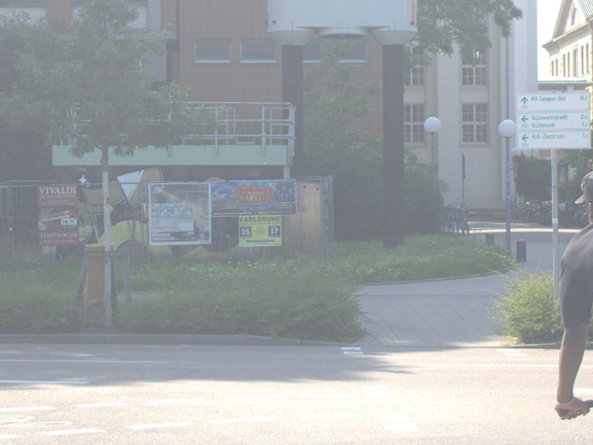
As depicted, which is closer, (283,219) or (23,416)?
(23,416)

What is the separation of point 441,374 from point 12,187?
20012 millimetres

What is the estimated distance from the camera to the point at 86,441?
1276 centimetres

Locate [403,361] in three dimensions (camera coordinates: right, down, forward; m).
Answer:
(1.27, 1.62, 20.67)

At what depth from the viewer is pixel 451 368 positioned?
19504 mm

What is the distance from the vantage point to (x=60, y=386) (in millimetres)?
17138

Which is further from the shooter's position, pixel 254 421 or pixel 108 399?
pixel 108 399

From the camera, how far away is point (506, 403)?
1541 cm

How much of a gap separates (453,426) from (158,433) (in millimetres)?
2256

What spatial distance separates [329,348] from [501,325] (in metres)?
3.81

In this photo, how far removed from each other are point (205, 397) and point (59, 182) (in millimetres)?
27899

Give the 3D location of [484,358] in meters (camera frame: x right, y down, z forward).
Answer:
(2.26, 1.63, 21.11)

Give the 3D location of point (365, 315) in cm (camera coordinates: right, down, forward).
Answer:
(94, 128, 2425)

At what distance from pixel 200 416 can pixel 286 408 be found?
0.87 m

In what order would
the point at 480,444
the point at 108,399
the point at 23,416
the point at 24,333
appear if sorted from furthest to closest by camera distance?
the point at 24,333 > the point at 108,399 > the point at 23,416 > the point at 480,444

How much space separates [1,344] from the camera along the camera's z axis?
2385cm

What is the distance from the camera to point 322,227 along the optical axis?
35.9 metres

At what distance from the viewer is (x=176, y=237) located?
1356 inches

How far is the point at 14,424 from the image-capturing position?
1391cm

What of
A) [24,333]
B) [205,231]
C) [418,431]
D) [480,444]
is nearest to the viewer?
[480,444]

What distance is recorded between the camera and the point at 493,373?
18.6 m

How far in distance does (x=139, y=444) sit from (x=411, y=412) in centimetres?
295

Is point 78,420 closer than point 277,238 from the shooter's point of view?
Yes
